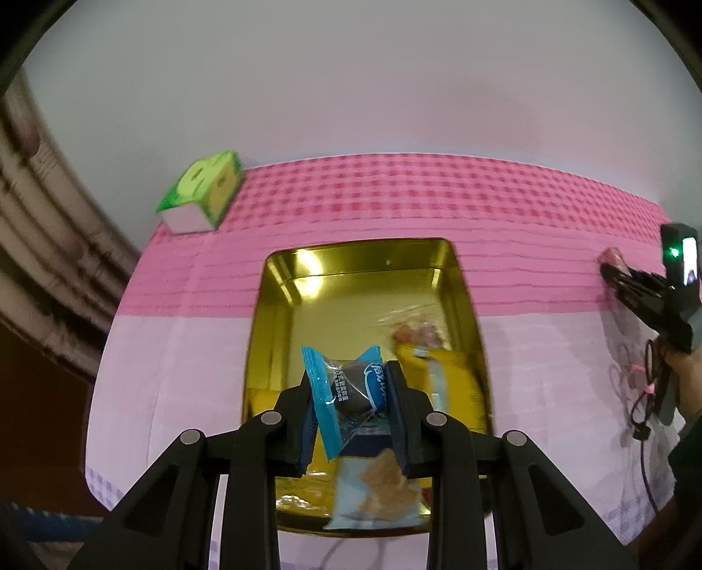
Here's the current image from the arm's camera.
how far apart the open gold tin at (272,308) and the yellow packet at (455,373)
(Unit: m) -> 0.169 meters
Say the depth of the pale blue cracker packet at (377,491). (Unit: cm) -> 13.1 centimeters
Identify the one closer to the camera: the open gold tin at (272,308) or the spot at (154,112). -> the open gold tin at (272,308)
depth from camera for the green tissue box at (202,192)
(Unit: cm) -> 31.3 centimeters
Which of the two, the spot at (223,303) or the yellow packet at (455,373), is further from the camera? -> the spot at (223,303)
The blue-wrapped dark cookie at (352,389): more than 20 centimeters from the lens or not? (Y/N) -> N
